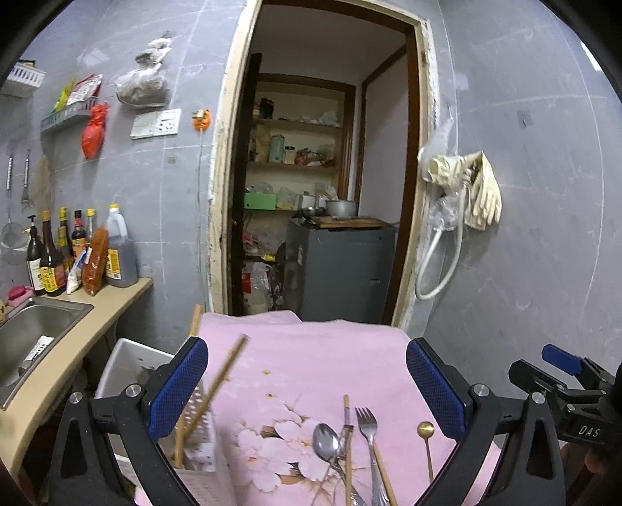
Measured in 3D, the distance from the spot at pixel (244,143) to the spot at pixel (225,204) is ninety-three centimetres.
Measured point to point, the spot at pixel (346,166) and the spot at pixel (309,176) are thirty-four centimetres apart.
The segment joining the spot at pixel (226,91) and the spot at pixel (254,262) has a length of one hundred thirty-six centimetres.
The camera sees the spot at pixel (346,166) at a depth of one hundred eighty-four centimetres.
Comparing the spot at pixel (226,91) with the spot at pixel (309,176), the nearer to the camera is the spot at pixel (226,91).
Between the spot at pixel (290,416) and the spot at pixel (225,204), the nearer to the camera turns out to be the spot at pixel (290,416).
